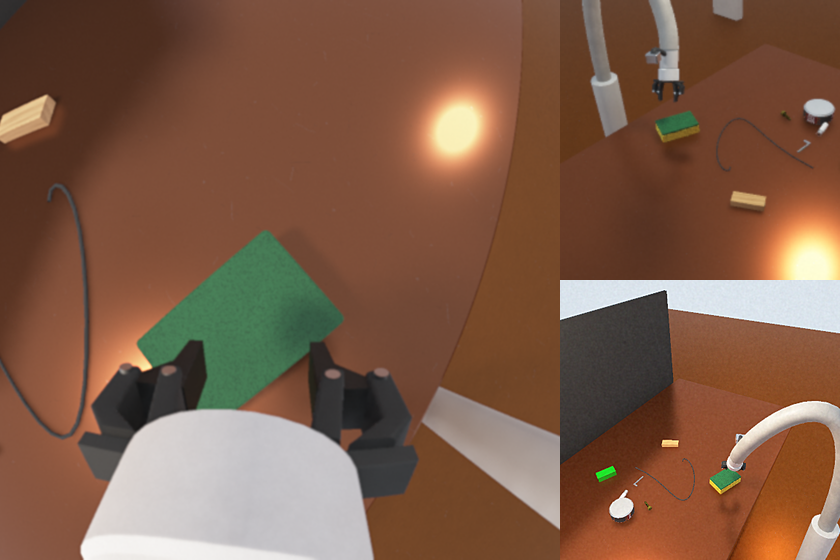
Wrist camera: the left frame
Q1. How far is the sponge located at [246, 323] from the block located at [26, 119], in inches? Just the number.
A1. 12.6

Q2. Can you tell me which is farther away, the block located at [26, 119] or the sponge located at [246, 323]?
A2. block

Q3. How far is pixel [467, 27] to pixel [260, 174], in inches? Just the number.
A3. 11.6

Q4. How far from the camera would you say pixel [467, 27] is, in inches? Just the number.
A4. 9.6

